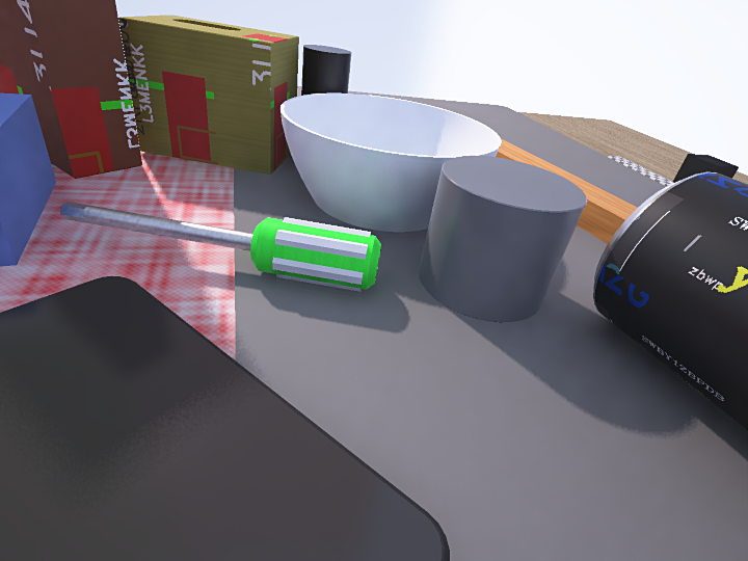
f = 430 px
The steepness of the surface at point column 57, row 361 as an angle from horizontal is 0°.
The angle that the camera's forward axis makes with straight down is 57°.
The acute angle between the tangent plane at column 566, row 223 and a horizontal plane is 89°.
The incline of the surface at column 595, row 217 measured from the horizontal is 90°.
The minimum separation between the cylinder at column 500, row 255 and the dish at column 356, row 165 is 0.4 cm.
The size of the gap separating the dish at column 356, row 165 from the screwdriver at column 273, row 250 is 2.9 cm.
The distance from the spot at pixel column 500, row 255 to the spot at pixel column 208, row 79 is 19.4 cm.
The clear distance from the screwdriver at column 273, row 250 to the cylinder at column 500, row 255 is 2.0 cm.
